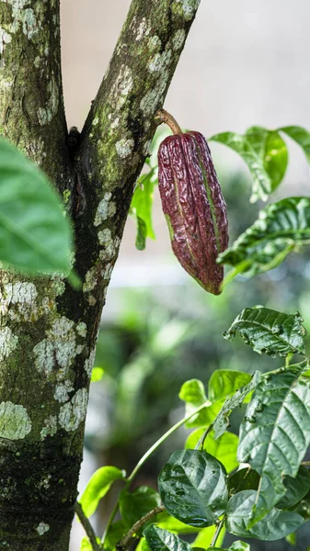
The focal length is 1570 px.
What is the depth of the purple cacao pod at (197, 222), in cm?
164.4
